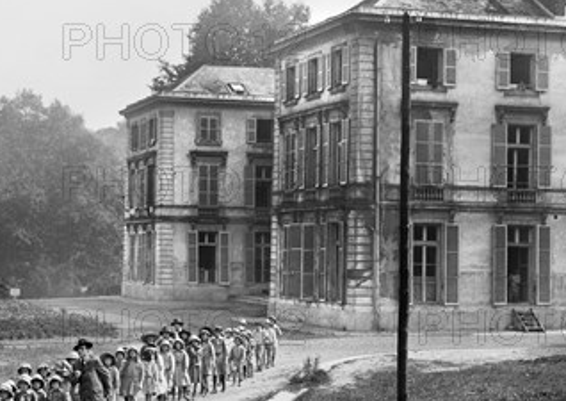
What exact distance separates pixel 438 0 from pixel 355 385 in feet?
66.6

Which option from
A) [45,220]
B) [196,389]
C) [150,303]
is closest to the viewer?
[196,389]

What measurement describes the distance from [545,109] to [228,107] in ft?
63.3

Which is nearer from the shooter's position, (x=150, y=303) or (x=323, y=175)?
(x=323, y=175)

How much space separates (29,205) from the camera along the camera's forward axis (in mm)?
67979

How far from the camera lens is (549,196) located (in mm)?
39632

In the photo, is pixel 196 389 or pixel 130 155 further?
pixel 130 155

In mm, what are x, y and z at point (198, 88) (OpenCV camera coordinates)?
(-4239, -5607, 56000)

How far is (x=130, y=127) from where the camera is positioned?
60948 millimetres

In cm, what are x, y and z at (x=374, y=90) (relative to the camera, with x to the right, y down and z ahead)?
(309, -372, 3808)

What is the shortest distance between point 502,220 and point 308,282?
7255 mm

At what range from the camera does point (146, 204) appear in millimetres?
57631

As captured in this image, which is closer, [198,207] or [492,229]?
[492,229]

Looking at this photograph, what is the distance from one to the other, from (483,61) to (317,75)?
19.4 feet

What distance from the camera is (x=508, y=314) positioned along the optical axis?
39.1 metres

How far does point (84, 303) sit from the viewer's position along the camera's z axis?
55.7 metres

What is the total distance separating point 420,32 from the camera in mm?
38747

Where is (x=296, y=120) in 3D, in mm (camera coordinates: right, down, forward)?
(496, -3012, 42258)

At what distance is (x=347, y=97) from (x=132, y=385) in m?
19.7

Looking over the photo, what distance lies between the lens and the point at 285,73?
43335 mm

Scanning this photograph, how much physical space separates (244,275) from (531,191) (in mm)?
19475

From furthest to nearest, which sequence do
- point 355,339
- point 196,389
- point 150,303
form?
point 150,303 > point 355,339 > point 196,389

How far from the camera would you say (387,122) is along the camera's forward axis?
38.1 metres
